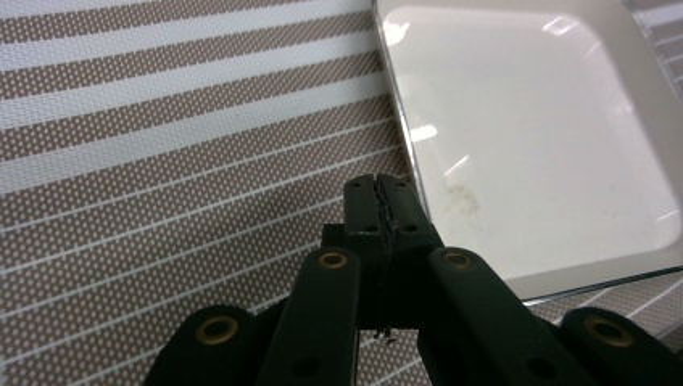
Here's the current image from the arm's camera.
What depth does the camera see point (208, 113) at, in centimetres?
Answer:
Around 13.2 centimetres
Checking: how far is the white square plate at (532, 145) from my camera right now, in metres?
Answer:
Around 0.161 metres
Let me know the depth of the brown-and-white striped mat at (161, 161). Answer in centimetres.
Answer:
Around 12.2 centimetres
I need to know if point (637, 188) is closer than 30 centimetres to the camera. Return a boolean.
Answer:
True
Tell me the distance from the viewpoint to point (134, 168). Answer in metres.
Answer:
Around 0.120 metres
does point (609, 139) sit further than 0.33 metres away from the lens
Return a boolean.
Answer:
False
